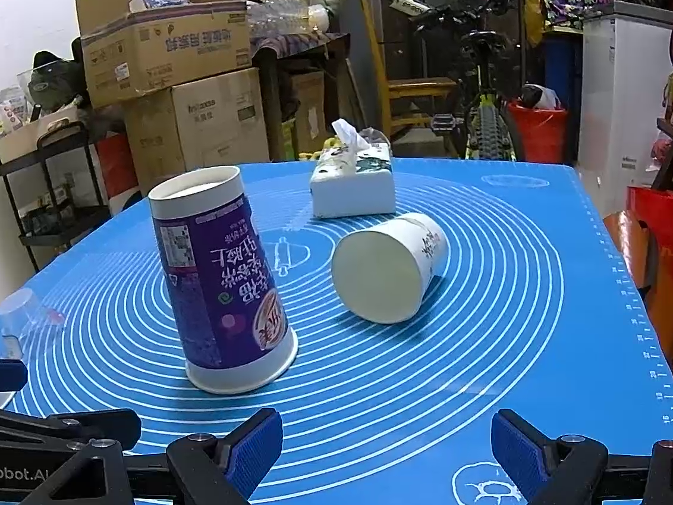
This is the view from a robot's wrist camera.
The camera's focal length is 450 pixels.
In the displayed image, does the tissue box at x=346, y=185 lie down or up relative to the white paper cup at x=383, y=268?
Up.
Check this for me: is the tissue box at x=346, y=185 narrower than 200mm? Reply YES or NO.
YES.
compared to the white paper cup, is the tissue box at x=346, y=185 farther from or closer to the camera?
Farther.
